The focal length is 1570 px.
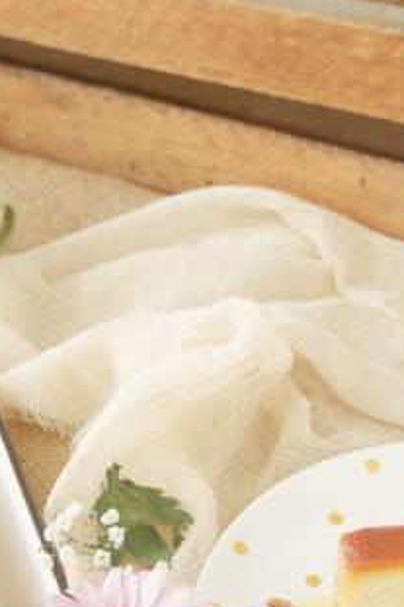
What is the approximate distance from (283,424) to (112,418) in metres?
0.13

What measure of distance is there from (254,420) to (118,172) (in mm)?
373

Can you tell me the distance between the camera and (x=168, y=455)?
3.37ft

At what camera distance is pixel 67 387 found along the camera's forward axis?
109cm

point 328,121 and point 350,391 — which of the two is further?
point 328,121

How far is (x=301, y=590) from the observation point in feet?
3.04

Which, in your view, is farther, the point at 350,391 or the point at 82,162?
the point at 82,162

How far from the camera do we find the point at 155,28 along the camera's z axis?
1.28 m

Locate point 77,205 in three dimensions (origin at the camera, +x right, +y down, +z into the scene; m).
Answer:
(-0.11, -0.08, 1.35)

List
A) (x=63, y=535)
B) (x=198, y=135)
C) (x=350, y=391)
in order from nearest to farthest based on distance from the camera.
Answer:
(x=63, y=535)
(x=350, y=391)
(x=198, y=135)

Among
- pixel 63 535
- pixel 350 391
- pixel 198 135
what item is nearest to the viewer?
pixel 63 535

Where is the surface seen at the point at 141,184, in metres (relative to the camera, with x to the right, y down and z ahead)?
(-0.05, -0.10, 1.38)

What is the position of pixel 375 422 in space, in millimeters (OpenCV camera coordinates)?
(121, 83, 1095)

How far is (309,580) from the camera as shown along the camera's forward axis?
93 centimetres

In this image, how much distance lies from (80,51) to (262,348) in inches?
14.7

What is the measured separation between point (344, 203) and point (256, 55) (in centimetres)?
14

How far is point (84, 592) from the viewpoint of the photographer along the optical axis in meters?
0.78

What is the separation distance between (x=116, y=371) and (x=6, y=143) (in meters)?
0.40

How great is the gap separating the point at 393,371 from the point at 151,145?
350 millimetres

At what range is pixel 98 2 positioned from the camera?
1.29 metres

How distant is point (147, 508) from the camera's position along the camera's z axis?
99cm

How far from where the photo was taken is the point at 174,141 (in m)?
1.33

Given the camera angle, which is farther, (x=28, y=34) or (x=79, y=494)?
(x=28, y=34)
